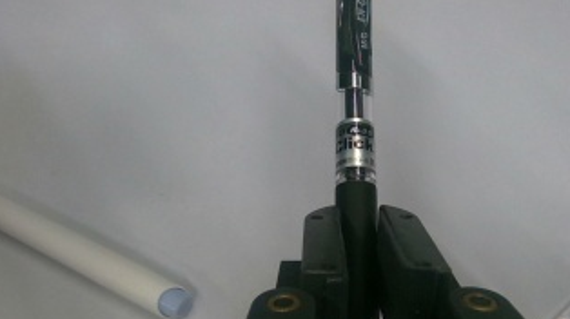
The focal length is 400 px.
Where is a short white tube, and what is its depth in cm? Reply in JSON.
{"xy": [111, 270], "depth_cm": 14.6}
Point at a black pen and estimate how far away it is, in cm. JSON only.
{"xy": [354, 191], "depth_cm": 8.9}
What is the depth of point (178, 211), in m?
0.166
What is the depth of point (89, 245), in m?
0.151
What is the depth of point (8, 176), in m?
0.180
